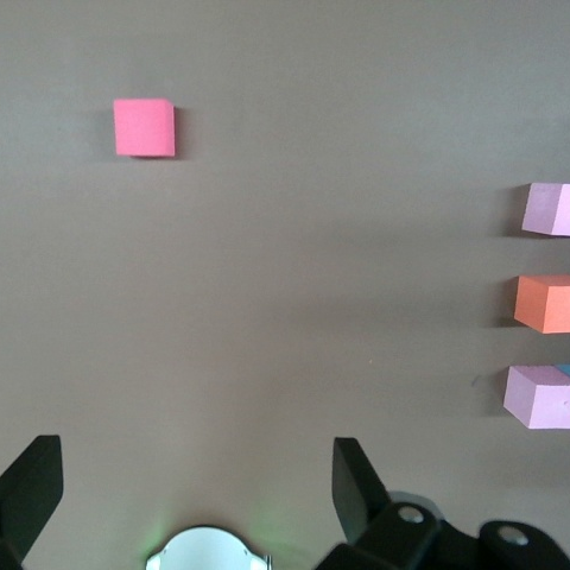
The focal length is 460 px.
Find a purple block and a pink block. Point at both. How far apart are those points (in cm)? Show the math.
Purple block: pixel (558, 208), depth ≈ 52.6 cm
Pink block: pixel (144, 121), depth ≈ 51.7 cm
Gap across the image ≈ 48.5 cm
Depth gap = 52.6 - 51.7 = 0.9 cm
Distance = sqrt(gap across the image^2 + depth gap^2) = sqrt(48.5^2 + 0.9^2) = 48.5 cm
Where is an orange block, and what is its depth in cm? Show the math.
Location: (556, 303)
Edge pixels: (558, 276), (558, 331)
Size in the image = 331 - 276 = 55 px
Physical size ≈ 7.1 cm
Distance = focal length * physical size / size in the image = 460 * 7.1 / 55 = 59.4 cm
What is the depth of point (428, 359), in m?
0.638
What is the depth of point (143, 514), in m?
0.715
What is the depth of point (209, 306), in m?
0.628
